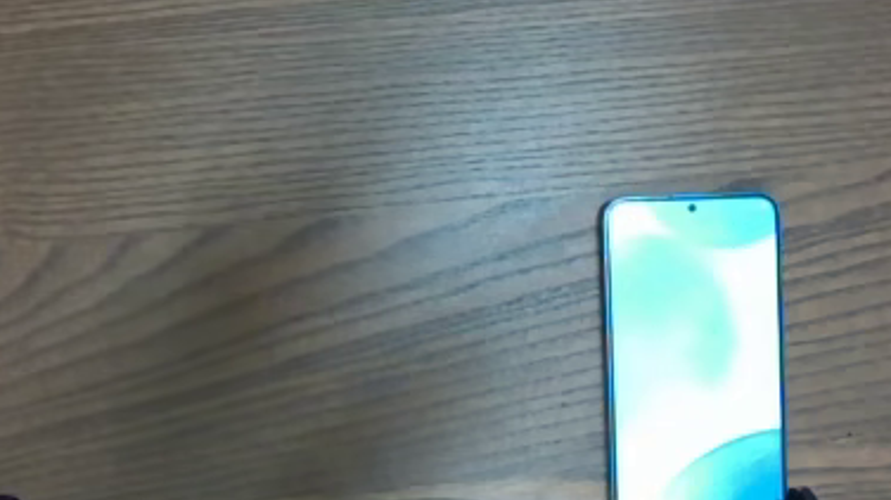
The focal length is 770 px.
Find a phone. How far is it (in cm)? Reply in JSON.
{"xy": [690, 245], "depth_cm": 32.5}
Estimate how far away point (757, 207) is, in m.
0.325
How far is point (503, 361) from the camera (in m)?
0.332
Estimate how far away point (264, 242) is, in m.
0.328
